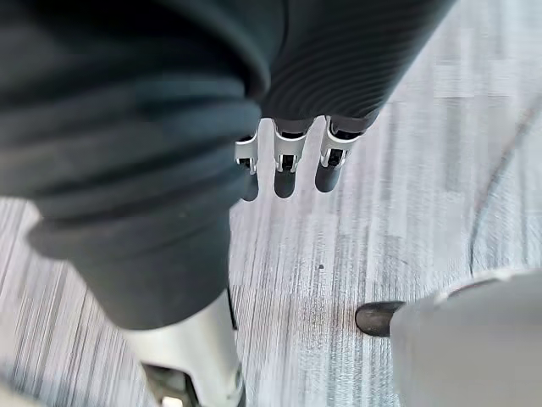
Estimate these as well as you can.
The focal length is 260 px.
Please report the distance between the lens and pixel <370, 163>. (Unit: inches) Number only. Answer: 23.2
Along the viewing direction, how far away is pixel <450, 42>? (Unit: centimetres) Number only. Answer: 59.1
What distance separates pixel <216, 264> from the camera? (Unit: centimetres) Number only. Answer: 6.5
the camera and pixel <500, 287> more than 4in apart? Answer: Yes
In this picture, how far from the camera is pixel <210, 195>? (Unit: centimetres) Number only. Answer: 5.6
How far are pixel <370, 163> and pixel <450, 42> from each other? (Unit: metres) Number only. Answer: 0.339
